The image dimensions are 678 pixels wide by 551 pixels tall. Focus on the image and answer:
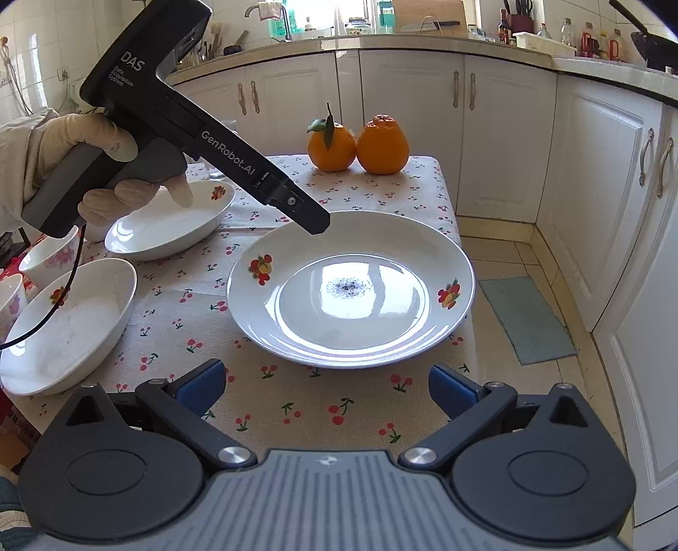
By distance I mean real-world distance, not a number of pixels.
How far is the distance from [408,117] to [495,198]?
19.15 inches

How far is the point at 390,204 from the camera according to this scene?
0.38 m

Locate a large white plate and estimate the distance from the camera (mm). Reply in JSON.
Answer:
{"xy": [445, 254], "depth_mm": 238}

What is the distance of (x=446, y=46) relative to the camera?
30.47 inches

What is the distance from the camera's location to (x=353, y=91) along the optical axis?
99.8cm

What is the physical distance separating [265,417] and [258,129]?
1276 mm

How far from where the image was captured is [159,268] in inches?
12.21

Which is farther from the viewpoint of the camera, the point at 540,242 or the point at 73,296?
the point at 540,242

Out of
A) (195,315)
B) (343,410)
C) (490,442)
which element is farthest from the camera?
(195,315)

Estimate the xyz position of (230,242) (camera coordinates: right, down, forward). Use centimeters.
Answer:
(-10.8, -5.4, 33.5)

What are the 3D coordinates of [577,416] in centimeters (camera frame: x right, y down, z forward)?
(6.8, 3.4, 6.1)

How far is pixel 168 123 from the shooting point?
121mm

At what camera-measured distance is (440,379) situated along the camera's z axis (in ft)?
0.36

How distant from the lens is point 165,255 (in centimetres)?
31.1

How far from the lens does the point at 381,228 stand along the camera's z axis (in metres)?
0.28

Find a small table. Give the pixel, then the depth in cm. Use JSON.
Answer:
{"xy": [440, 198], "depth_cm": 38.0}

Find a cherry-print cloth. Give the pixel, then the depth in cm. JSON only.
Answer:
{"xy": [296, 402], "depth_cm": 18.1}

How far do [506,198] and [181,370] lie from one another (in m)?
1.32

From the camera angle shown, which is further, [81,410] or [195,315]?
[195,315]

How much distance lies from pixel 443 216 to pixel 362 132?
0.19 m
